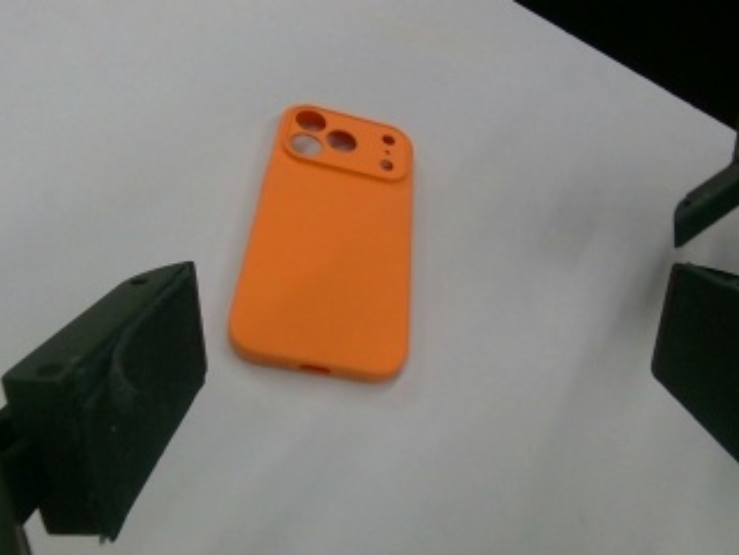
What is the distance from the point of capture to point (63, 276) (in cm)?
20.3

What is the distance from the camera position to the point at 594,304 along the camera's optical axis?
0.270 metres

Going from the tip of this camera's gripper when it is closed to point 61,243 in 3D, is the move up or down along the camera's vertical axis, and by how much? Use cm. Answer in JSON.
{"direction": "up", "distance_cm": 2.2}

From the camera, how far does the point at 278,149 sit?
0.839 feet

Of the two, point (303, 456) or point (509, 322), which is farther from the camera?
point (509, 322)

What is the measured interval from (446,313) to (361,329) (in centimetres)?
5.0

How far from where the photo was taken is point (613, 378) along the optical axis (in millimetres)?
246

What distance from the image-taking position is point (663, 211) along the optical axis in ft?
1.078

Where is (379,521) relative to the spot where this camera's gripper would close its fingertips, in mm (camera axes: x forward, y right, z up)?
(70, -7, -82)

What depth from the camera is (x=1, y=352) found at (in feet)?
0.597

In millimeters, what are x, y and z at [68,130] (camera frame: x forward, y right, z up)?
(243, -146, 71)

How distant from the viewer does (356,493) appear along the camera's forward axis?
0.612 ft

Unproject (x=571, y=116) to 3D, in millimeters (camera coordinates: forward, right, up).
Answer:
(362, 147, 117)

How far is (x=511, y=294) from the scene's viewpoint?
0.847ft

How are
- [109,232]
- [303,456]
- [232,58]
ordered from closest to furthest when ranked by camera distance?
1. [303,456]
2. [109,232]
3. [232,58]

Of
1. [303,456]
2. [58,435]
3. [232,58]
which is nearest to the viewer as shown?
[58,435]

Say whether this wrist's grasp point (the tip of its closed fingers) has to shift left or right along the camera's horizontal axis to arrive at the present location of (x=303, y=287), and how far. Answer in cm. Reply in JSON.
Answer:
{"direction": "left", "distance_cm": 3.9}

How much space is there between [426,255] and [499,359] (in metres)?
0.064

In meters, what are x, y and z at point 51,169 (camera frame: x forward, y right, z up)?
(0.229, -0.144, 0.049)

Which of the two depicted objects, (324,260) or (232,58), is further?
(232,58)

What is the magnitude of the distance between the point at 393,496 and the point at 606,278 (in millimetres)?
176

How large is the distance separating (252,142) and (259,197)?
0.158 ft

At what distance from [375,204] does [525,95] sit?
182mm

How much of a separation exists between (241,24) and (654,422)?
0.331 metres

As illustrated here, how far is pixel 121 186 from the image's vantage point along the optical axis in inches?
9.20

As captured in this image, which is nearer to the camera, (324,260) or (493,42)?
(324,260)

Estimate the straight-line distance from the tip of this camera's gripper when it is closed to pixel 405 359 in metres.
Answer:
0.102
